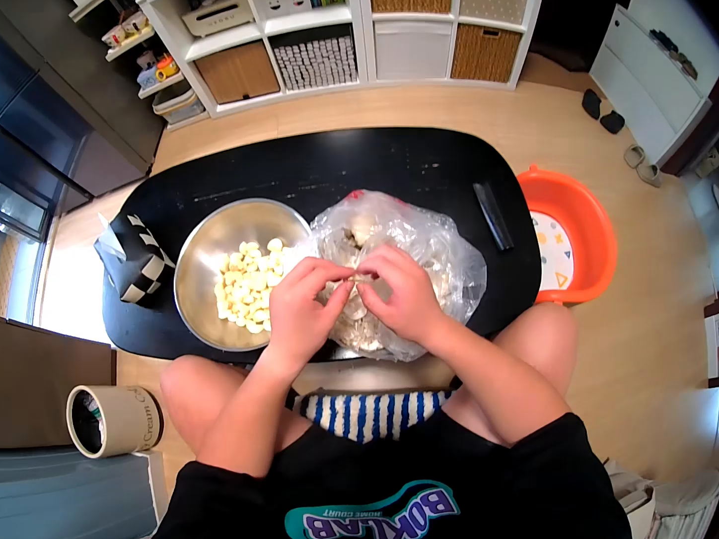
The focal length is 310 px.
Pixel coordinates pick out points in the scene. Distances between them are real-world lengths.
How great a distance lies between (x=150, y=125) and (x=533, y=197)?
159.5cm

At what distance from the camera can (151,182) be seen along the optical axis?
0.62 metres

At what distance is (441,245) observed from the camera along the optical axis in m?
0.47

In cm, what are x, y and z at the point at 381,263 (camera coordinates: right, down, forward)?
(2.5, -0.7, 34.1)

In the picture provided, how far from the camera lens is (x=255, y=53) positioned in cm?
98.6

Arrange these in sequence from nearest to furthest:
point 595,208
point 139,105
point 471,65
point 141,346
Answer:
1. point 141,346
2. point 595,208
3. point 139,105
4. point 471,65

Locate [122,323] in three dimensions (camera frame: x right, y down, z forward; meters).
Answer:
(-0.507, 0.111, 0.504)

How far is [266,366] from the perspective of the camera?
1.093 feet

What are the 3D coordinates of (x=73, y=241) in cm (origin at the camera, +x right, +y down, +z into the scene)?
(-148.5, -18.4, 107.0)

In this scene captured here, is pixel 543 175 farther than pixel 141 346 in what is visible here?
Yes

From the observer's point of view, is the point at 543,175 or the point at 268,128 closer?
the point at 543,175

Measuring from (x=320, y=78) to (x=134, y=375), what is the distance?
4.797 ft

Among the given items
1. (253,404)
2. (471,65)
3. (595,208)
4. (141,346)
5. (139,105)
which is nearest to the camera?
(253,404)

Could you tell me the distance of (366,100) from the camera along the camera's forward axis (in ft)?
4.01

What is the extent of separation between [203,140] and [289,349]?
1334mm

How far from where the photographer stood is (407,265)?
0.35 m

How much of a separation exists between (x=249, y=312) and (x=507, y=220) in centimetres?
50.8

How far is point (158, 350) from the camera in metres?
0.50

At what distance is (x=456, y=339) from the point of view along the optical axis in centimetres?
34.5

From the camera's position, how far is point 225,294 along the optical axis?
0.49 metres

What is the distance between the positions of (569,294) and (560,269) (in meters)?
0.14

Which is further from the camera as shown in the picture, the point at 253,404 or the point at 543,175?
the point at 543,175

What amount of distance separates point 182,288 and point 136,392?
64.2 centimetres
